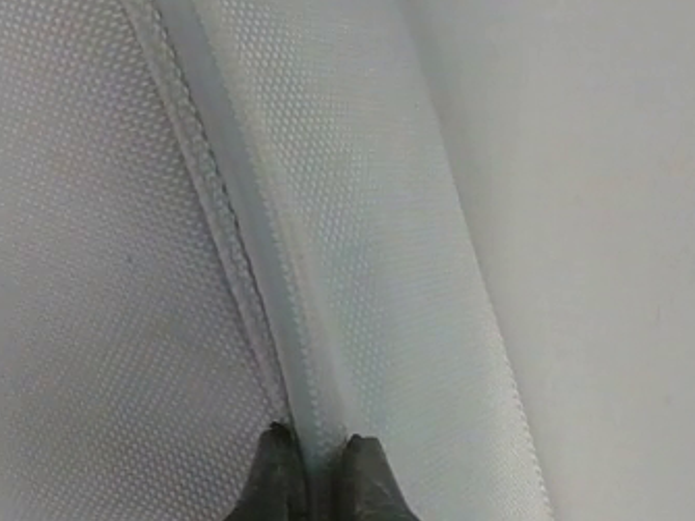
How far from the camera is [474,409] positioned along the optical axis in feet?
0.632

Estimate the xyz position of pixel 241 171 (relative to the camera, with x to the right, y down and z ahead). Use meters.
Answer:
(-0.016, -0.013, 0.137)

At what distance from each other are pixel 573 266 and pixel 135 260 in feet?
0.338

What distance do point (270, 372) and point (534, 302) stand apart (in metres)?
0.090

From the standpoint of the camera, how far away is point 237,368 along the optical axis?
0.142 m

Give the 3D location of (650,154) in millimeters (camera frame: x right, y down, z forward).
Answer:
(63, -22, 190)

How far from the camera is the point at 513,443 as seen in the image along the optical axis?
21.0cm

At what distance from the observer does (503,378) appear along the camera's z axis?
0.693 ft

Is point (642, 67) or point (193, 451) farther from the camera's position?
point (642, 67)

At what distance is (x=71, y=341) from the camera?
0.510ft

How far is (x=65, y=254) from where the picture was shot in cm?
15.1

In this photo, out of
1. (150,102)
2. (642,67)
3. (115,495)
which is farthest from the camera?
(642,67)

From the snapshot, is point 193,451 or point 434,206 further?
point 434,206

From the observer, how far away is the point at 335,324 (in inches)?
5.68

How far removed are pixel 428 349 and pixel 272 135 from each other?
60 mm

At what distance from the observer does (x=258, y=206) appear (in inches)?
5.42

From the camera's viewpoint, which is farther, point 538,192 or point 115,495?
point 538,192

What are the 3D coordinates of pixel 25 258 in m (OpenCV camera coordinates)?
(-0.056, 0.000, 0.155)

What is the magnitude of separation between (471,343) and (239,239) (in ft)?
0.261

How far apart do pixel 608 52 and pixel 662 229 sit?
0.038 m

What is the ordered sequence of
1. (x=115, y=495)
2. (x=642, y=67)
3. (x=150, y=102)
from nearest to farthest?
1. (x=150, y=102)
2. (x=115, y=495)
3. (x=642, y=67)

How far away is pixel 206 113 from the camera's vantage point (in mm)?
135
